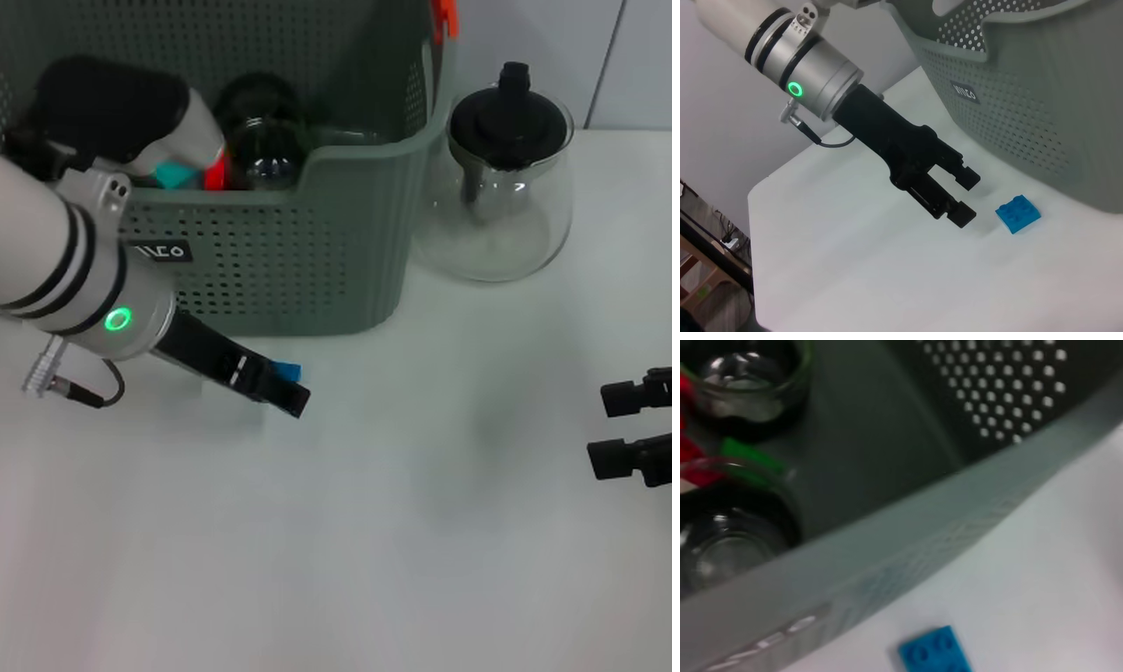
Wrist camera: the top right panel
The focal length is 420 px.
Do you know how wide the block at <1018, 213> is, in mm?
31 mm.

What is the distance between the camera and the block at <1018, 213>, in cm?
39.5 cm.

